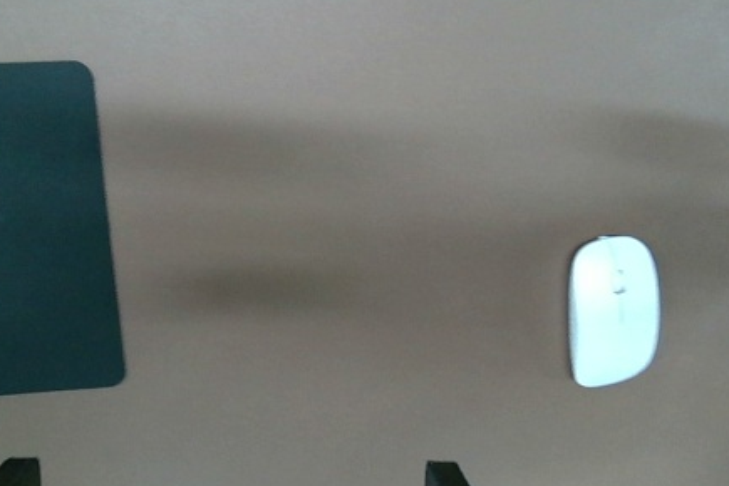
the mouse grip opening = 66 mm
